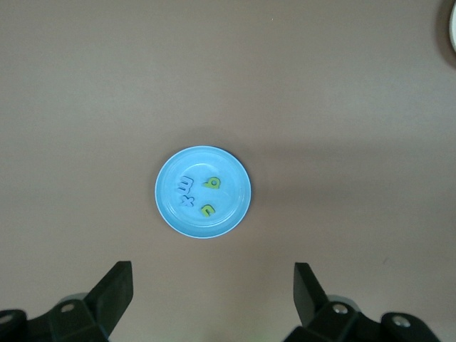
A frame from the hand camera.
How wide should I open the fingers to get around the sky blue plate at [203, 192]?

Around 7.8 inches, I'd say.

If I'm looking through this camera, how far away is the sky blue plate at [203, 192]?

It's roughly 23.5 inches from the lens.

